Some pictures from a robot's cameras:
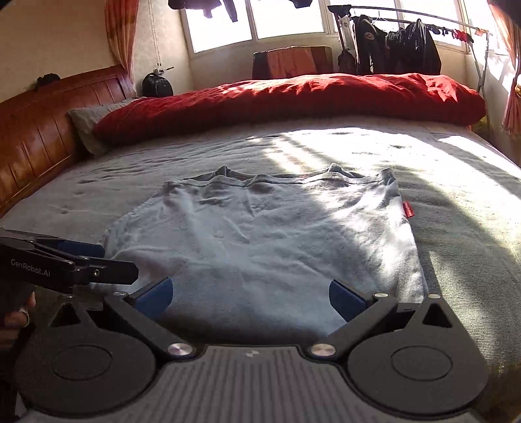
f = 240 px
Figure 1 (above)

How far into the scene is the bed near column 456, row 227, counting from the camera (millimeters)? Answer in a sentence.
Its depth is about 209 mm.
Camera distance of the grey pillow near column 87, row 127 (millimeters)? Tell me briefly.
1068 mm, roughly.
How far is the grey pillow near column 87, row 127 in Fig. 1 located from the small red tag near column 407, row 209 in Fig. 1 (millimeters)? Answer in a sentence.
I'd say 1485 mm.
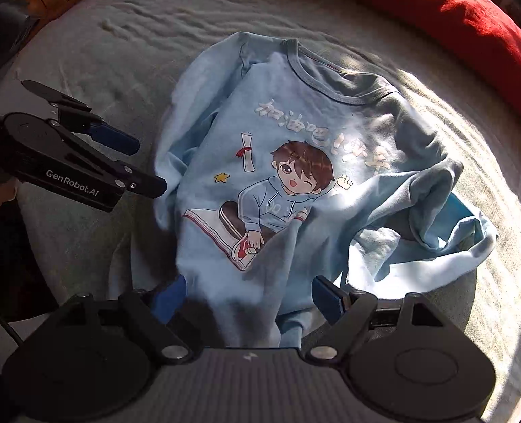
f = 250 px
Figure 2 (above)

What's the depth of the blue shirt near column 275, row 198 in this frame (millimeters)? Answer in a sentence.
It's about 227 mm away.
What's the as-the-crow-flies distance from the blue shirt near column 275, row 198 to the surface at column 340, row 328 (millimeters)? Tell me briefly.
Looks like 166 mm.
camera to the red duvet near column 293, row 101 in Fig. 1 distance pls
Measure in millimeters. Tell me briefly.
Depth: 732 mm.
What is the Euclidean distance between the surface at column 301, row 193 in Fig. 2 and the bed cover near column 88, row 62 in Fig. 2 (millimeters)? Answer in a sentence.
They're about 484 mm apart.
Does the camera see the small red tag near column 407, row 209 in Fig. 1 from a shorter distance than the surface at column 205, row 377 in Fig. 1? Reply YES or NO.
NO
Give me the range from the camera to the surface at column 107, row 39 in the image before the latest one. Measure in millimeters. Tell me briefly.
Approximately 1186 mm.
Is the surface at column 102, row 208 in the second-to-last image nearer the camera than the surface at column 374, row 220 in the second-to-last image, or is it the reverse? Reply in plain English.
Looks like the surface at column 374, row 220 in the second-to-last image.
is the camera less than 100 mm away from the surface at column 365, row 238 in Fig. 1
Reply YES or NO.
NO
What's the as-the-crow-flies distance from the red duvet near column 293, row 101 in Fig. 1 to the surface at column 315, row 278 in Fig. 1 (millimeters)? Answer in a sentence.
I get 714 mm.
